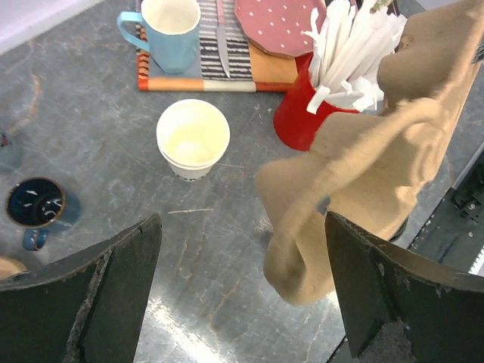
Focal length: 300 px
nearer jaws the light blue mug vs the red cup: the red cup
